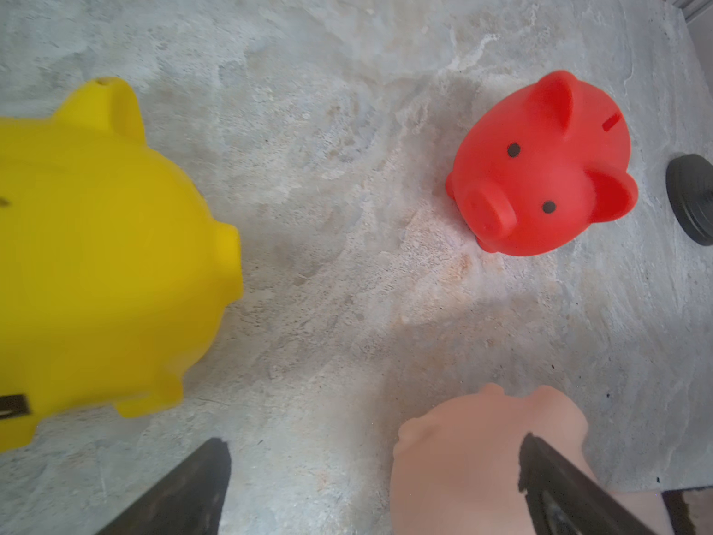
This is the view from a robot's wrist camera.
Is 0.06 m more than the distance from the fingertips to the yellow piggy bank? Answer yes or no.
no

